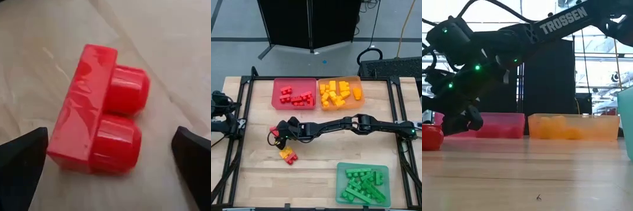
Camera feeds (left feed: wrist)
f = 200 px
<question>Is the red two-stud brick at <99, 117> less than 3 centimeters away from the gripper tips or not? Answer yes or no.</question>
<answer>yes</answer>
